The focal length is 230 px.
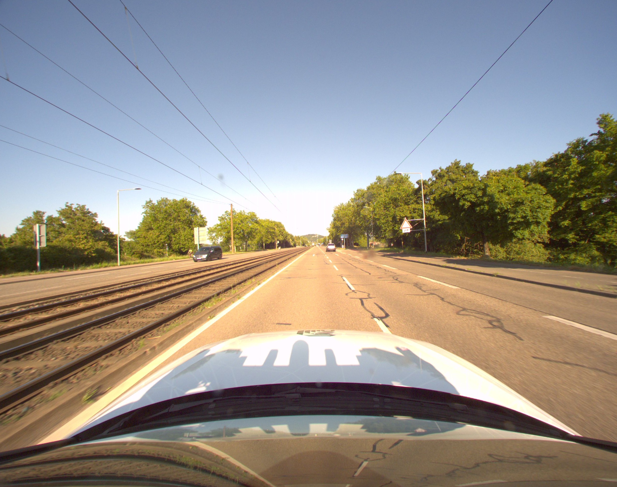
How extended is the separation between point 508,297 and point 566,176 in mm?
23816

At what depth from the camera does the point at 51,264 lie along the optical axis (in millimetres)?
21646

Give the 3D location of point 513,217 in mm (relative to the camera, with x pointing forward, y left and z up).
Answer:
(13397, -11625, 1393)

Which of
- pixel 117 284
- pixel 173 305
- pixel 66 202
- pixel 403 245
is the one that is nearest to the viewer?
pixel 173 305

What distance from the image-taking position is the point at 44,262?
70.2ft

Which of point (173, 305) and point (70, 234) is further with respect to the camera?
point (70, 234)

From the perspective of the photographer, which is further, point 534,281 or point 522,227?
point 522,227

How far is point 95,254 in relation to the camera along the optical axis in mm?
26029

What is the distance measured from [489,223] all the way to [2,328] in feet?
67.2

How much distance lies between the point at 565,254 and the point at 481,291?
23.0m

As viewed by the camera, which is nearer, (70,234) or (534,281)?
(534,281)

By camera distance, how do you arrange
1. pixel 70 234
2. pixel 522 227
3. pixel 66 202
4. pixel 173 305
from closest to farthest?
pixel 173 305 < pixel 522 227 < pixel 70 234 < pixel 66 202

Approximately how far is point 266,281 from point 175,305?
11.8ft

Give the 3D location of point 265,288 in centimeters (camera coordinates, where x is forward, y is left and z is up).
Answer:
(806, 167, -160)

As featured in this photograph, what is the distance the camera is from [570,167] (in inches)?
804

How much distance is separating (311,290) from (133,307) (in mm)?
5254

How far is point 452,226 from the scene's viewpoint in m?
19.8

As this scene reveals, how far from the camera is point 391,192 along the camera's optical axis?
3941cm

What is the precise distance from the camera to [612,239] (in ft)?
59.4

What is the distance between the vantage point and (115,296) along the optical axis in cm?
850

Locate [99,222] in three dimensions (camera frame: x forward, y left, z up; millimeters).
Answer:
(31633, 29292, 2706)

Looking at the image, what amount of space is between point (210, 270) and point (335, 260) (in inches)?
428

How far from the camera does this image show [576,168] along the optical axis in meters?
20.3
